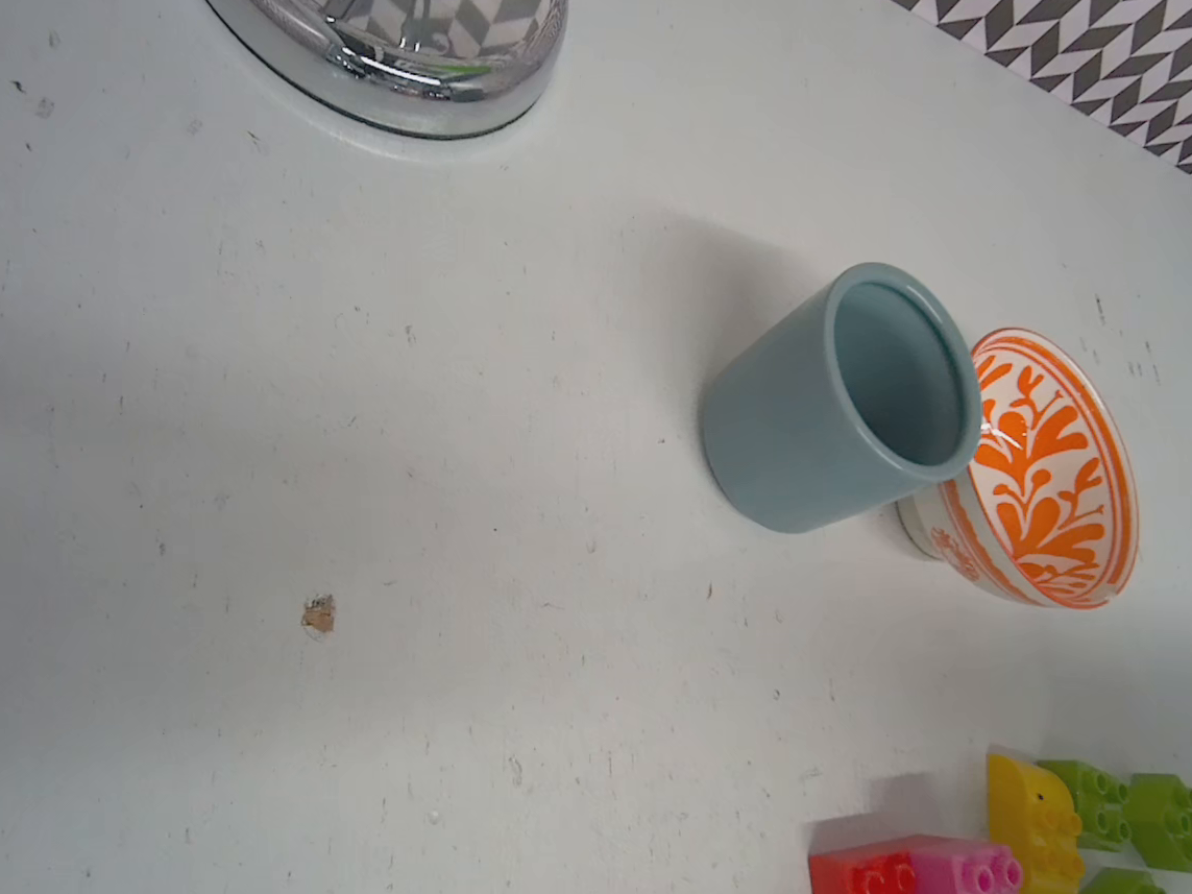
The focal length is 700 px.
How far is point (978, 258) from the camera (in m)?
0.420
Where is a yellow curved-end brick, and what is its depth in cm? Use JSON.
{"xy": [1035, 819], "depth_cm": 30.4}
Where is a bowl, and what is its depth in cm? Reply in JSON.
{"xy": [1035, 524], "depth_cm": 33.8}
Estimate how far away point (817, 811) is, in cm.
27.5
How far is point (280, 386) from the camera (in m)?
0.225
